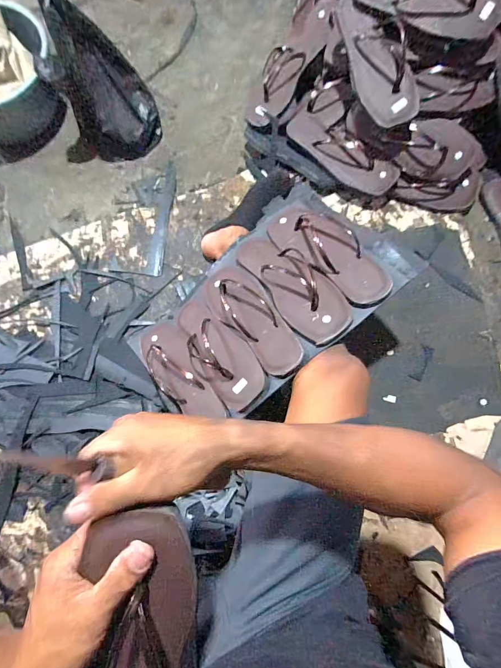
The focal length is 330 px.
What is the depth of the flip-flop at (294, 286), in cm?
55.2
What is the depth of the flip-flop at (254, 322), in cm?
56.4
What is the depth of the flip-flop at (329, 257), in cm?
55.1
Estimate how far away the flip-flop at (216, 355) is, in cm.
57.1
